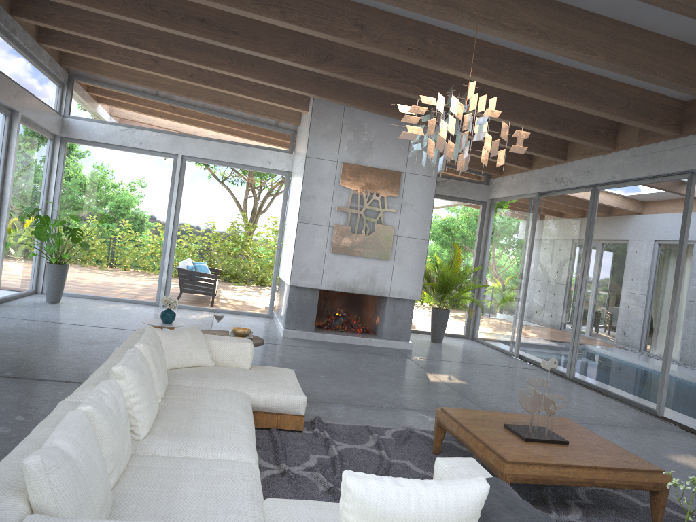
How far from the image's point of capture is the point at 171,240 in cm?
1058

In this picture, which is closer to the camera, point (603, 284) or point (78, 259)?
point (603, 284)

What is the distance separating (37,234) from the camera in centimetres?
872

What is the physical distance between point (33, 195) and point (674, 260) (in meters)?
9.16

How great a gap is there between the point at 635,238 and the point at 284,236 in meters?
5.73

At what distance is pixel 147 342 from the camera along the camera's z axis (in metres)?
3.64

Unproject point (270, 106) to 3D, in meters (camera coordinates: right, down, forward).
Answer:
(-1.32, -2.64, 10.29)

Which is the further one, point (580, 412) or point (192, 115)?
point (192, 115)

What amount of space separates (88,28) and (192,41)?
1287mm

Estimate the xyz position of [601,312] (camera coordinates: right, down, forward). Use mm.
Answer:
(3352, 687, 7960)

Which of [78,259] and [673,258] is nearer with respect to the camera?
[673,258]

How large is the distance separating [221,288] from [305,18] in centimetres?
601

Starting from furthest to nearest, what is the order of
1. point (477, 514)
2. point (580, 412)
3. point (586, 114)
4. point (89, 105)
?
point (89, 105) > point (586, 114) > point (580, 412) > point (477, 514)

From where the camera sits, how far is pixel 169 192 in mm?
10545

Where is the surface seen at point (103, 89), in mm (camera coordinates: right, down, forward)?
(-4180, -2936, 10312)

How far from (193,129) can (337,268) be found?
3880mm

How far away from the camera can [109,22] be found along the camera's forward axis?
7.71 meters

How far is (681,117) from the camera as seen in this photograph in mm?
6680

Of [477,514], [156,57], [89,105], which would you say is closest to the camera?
[477,514]

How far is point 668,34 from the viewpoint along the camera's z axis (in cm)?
525

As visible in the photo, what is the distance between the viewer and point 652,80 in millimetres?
5365

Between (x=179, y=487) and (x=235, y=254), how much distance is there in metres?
8.52

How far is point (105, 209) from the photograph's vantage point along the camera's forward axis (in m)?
10.4
